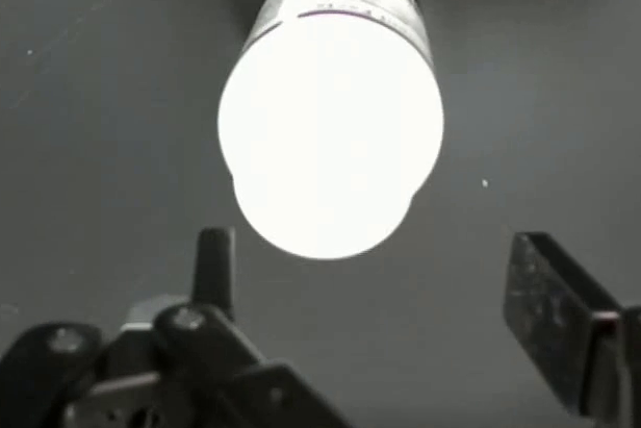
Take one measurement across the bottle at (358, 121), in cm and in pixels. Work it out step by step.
Physical size: about 5.3 cm
Opposite edges: (236, 64), (437, 158)
Size in pixels = sqrt((437 - 236)^2 + (158 - 64)^2) = 222 px
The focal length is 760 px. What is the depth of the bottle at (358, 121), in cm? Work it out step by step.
Distance from the camera = focal length * physical size / size in pixels = 760 * 5.3 / 222 = 18.1 cm
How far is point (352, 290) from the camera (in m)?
0.304
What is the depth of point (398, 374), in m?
0.322
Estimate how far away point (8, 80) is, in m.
0.278
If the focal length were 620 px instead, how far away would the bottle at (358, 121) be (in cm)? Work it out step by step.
Distance from the camera = focal length * physical size / size in pixels = 620 * 5.3 / 222 = 14.8 cm
